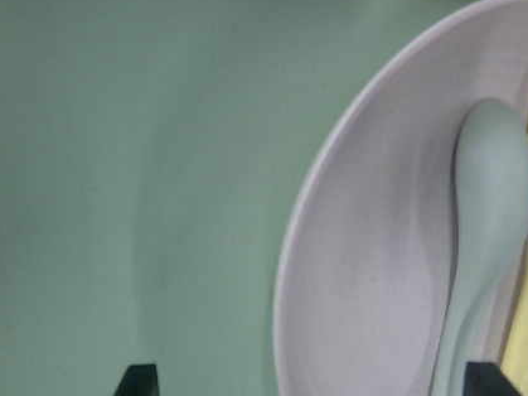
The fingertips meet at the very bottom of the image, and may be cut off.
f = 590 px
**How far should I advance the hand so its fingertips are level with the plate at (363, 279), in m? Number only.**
0.055

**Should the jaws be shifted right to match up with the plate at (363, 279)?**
yes

